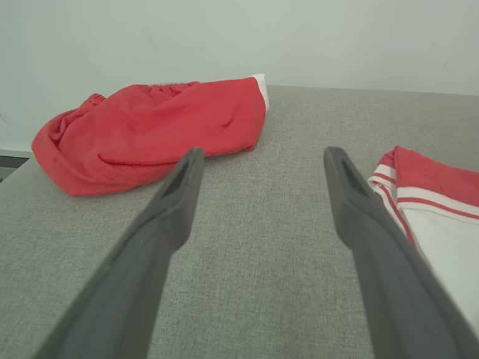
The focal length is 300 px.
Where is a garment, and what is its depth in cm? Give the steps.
Pixel: (112, 144)
Opposite edges: (36, 159), (267, 105)
Size in the image = √((267 − 36)² + (159 − 105)²) = 237 px
Real size ≈ 22.3 cm
Distance = focal length × real size / size in the image = 300 × 22.3 / 237 = 28.2 cm
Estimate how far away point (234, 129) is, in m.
0.288
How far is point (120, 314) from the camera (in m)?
0.058
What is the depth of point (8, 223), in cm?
24.4
